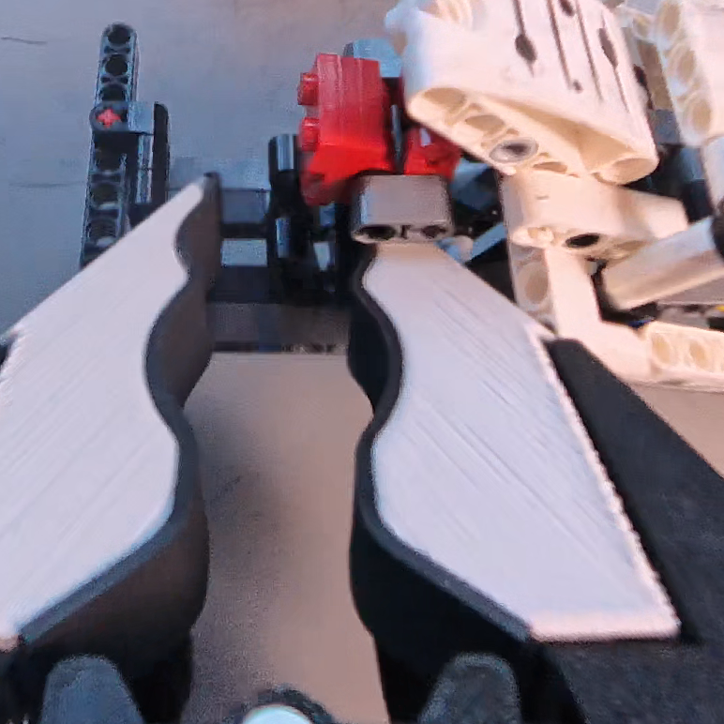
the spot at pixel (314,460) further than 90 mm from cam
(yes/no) Yes
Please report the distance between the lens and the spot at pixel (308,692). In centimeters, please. 17.1 cm
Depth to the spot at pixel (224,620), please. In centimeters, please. 17.4 cm
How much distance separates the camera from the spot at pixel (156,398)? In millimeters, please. 87 mm
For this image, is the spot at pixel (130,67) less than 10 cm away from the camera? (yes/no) No
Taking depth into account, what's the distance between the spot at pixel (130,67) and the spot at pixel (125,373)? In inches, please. 3.9 in
